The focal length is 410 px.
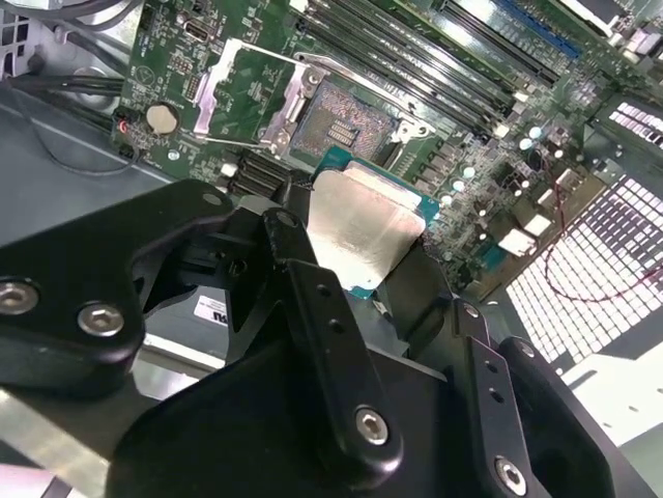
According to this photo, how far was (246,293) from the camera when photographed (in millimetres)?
105

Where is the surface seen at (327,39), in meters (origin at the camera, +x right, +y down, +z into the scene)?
(-0.001, -0.126, 0.250)

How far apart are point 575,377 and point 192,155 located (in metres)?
0.28

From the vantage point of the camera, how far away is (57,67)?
0.28m

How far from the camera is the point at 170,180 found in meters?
0.30

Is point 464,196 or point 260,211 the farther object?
point 464,196

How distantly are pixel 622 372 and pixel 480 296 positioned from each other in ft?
0.44

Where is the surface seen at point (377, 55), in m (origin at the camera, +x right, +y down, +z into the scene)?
(0.030, -0.119, 0.255)

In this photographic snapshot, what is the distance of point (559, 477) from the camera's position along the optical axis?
0.284 feet

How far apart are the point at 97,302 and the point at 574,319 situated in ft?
0.87

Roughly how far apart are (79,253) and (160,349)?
142 mm

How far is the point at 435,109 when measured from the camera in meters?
0.27

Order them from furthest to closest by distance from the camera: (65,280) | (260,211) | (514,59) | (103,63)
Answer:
(103,63) → (514,59) → (260,211) → (65,280)

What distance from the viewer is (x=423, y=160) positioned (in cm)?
29.5

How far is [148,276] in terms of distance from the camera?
3.36 inches

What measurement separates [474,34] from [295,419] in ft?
0.84

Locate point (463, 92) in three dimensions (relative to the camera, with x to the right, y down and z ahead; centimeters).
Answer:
(8.7, -10.0, 26.7)

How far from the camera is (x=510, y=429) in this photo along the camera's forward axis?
76 mm

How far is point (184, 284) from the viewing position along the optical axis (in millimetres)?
100

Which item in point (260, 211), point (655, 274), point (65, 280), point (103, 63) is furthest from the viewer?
point (103, 63)

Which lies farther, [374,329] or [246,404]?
[374,329]

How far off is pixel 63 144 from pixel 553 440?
312 millimetres

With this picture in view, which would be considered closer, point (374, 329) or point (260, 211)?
point (260, 211)
